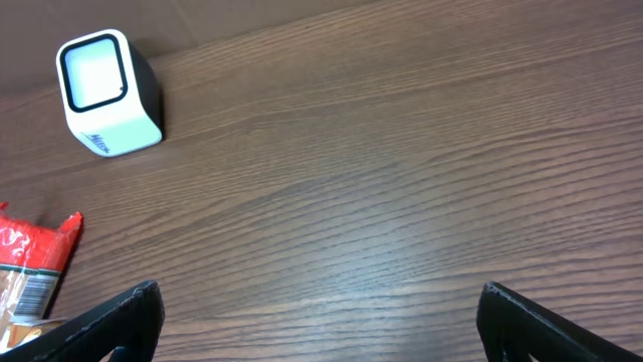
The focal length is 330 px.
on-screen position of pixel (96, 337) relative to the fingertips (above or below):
Below.
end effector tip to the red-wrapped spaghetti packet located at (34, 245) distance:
0.381m.
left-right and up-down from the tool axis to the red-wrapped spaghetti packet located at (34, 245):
0.295m left; 0.130m down.
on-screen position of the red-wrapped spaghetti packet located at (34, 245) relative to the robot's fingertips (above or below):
Above.
